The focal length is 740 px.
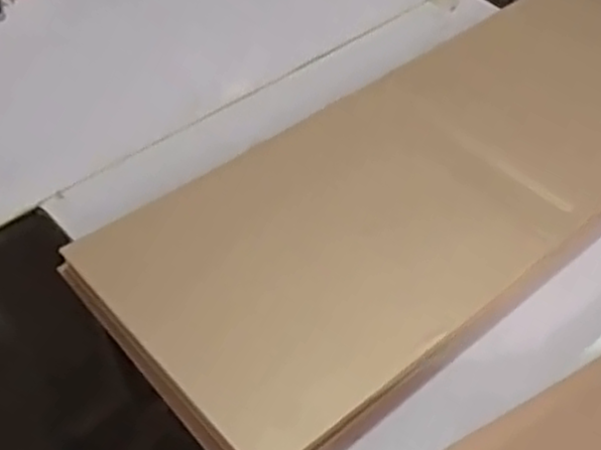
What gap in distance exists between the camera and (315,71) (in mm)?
1163

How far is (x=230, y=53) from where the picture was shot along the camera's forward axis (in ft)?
4.54

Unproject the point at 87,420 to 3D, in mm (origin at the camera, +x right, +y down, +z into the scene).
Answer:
(-402, 375, 1437)

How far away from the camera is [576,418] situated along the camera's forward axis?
62.4 cm

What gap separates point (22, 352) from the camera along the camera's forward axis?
1.47 meters

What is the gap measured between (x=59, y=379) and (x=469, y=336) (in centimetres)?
93.3

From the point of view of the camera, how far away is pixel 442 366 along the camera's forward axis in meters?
0.80

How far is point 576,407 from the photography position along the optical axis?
0.64 m

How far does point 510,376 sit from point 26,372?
101.3 centimetres

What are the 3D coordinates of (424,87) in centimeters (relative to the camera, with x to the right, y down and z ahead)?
(18.1, -19.8, 107.2)

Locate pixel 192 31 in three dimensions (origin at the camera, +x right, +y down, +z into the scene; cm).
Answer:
(-19.1, -34.7, 139.2)

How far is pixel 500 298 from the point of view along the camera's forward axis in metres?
0.82

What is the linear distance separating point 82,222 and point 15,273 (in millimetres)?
507

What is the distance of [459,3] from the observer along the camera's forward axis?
1.26m

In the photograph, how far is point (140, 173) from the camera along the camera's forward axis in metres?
1.04
